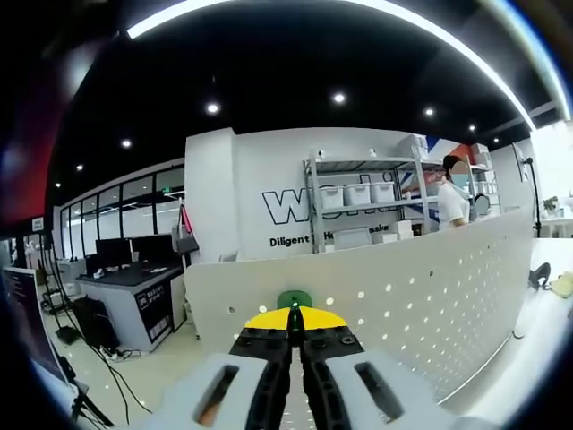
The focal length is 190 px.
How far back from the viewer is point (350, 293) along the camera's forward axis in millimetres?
134

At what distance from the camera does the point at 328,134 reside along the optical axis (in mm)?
2678

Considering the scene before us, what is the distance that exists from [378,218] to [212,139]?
8.714 feet

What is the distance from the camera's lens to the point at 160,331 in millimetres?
1405

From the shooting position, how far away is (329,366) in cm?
4.8

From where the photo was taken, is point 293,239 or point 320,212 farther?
point 293,239

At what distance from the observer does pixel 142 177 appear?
2.950m

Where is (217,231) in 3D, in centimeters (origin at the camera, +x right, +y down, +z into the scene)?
(-94.8, 15.6, 227.3)

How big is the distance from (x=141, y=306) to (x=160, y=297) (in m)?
0.323

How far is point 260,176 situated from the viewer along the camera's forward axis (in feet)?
8.498

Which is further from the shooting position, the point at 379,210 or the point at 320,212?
the point at 379,210

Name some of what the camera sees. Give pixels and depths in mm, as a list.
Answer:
- green hook assembly (293, 299): 124 mm
- pegboard (430, 296): 137 mm

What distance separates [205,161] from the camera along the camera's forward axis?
7.518 feet

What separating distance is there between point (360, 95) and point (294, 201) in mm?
1996

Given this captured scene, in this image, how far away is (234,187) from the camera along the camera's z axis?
2347mm

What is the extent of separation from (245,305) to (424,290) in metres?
0.161

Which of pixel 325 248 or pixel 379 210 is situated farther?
pixel 379 210

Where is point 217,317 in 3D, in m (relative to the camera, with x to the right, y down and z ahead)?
(-0.060, 0.079, 0.130)
